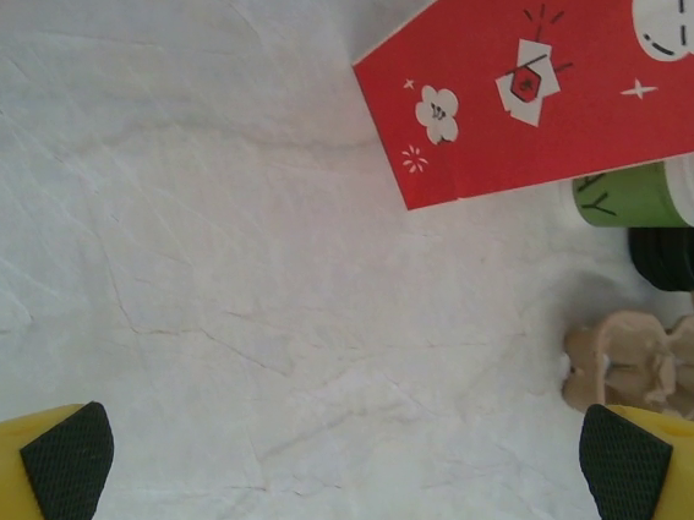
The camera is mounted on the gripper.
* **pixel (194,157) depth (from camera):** 27 cm.
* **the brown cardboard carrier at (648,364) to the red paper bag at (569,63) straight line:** 33 cm.
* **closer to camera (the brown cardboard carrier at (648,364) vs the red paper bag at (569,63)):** The red paper bag.
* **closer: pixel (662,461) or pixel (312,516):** Pixel (662,461).
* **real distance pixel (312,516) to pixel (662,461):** 27 cm.
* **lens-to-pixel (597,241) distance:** 45 cm.
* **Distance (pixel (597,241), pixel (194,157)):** 37 cm.
